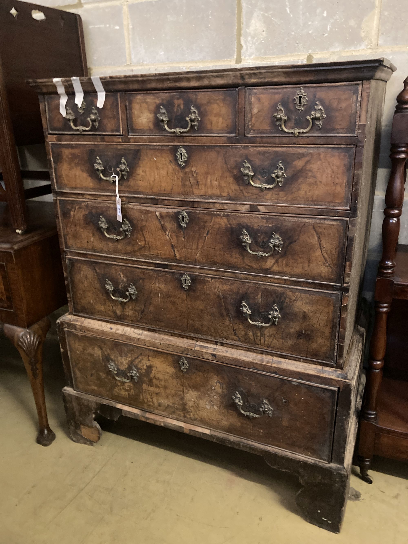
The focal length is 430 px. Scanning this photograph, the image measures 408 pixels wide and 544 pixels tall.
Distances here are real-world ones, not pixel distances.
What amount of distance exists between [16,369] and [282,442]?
1.58m

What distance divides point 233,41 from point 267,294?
1.06 m

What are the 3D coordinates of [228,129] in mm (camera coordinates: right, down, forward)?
(69, -398, 1206)

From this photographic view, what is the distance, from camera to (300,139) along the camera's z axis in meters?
1.14

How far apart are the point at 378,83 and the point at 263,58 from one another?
60 centimetres

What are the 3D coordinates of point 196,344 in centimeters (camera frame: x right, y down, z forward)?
(-3, 25, 146)

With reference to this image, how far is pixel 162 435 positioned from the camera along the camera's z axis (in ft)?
6.07

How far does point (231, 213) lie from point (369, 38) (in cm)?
85

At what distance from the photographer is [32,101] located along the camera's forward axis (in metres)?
1.77

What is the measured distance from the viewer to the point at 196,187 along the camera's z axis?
4.25 feet

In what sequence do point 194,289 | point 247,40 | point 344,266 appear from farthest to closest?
point 247,40 → point 194,289 → point 344,266

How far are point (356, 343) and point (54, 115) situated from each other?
1.27 m

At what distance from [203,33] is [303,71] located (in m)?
0.86

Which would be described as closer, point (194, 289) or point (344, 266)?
point (344, 266)

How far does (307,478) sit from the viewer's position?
140cm

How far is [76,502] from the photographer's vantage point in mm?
1541

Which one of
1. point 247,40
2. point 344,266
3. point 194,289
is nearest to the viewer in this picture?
point 344,266

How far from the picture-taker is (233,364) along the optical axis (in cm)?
141

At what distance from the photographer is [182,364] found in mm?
1496

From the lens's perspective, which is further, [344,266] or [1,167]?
[1,167]

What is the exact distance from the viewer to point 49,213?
2041 millimetres

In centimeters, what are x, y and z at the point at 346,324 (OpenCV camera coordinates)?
(41, 15, 125)

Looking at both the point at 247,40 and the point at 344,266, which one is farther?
the point at 247,40
